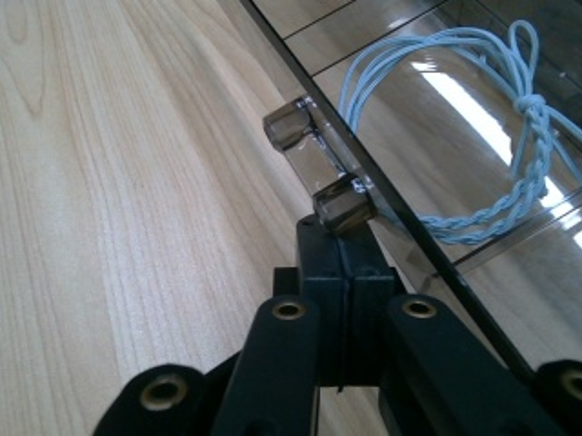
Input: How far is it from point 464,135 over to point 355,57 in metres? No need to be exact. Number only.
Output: 0.05
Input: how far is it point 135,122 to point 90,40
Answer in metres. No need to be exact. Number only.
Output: 0.06
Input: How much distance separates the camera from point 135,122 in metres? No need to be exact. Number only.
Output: 0.15
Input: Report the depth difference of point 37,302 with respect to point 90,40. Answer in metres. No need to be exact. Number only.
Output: -0.05
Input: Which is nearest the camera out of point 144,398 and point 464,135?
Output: point 144,398
